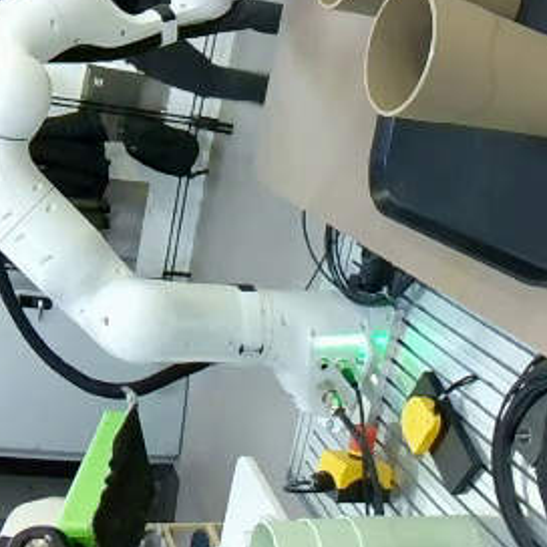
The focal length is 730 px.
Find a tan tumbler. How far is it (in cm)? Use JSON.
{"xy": [449, 61], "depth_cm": 41.3}
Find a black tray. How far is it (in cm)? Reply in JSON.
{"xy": [515, 202], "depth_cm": 57.1}
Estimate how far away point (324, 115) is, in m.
0.932
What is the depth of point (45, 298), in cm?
400.8
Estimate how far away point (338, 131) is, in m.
0.893
